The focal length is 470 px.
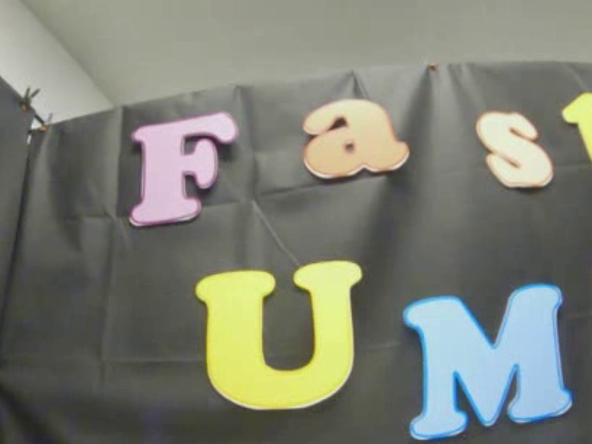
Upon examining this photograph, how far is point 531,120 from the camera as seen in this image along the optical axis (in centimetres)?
121.9

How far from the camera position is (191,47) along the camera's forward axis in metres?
2.580

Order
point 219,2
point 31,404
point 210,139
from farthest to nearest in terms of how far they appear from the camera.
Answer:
1. point 219,2
2. point 210,139
3. point 31,404

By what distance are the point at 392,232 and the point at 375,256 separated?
8.2cm

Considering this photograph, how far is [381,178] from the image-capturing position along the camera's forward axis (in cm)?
113.1

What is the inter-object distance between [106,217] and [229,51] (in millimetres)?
1921

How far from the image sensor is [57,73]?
7.528 ft

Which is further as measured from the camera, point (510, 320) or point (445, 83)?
point (445, 83)

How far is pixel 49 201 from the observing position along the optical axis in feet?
3.792

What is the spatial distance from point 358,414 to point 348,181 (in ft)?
1.995

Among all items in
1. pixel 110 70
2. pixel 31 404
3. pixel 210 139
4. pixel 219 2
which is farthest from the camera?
pixel 110 70

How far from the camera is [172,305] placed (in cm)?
96.7

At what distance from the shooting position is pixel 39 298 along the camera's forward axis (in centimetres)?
97.2

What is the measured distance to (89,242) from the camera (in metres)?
1.070

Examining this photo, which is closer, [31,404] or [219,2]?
[31,404]

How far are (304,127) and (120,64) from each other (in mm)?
1965

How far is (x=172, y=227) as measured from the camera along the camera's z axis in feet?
3.583

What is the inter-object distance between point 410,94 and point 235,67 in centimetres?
175.4

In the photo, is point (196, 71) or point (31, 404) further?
point (196, 71)

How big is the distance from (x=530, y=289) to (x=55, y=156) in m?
1.346

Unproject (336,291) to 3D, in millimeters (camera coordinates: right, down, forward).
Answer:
(89, 163, 969)

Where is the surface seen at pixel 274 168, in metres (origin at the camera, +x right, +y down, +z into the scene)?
(-0.052, -0.155, 1.179)

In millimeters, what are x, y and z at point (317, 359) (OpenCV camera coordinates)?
(53, 306, 891)
